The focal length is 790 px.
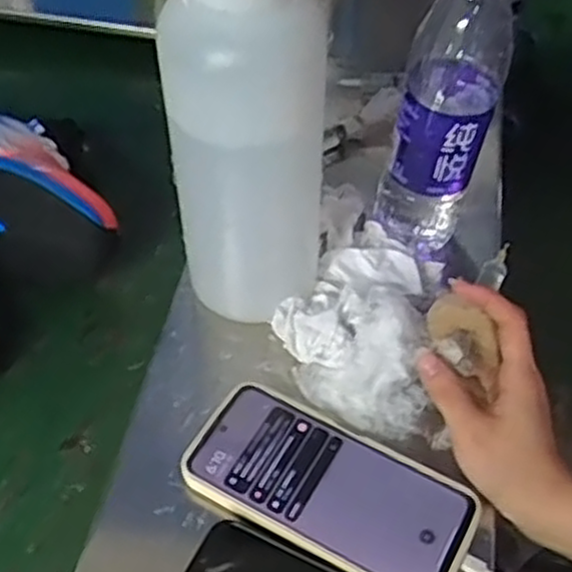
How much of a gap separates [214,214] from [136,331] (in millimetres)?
145

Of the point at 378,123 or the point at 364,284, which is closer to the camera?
the point at 364,284

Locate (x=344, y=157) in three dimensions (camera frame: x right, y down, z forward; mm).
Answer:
(51, -113, 702)

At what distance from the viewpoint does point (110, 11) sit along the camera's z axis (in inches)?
38.21

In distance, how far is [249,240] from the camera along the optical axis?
0.50m

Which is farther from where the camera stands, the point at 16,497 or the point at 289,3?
the point at 16,497

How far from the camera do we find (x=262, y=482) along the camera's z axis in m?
0.47

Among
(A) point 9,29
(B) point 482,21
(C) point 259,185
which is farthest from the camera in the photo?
(A) point 9,29

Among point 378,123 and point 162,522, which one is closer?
point 162,522

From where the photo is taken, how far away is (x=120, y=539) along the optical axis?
0.46 metres

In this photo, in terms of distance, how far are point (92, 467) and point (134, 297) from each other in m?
0.15

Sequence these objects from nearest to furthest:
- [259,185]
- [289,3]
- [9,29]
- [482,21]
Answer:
1. [289,3]
2. [259,185]
3. [482,21]
4. [9,29]

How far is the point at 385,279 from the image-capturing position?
0.57 metres

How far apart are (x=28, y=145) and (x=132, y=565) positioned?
1.160ft

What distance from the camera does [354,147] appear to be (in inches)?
27.66

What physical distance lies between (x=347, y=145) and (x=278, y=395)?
27.9cm

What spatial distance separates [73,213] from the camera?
1.880 ft

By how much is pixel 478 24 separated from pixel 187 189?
213 mm

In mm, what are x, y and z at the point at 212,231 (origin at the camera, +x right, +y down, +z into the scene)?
(-46, -34, 501)

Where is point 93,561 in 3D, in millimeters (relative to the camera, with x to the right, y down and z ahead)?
(-110, 158, 444)

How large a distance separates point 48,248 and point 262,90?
0.25 meters

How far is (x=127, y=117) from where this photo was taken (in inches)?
28.47

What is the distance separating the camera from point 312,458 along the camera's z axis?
481 millimetres
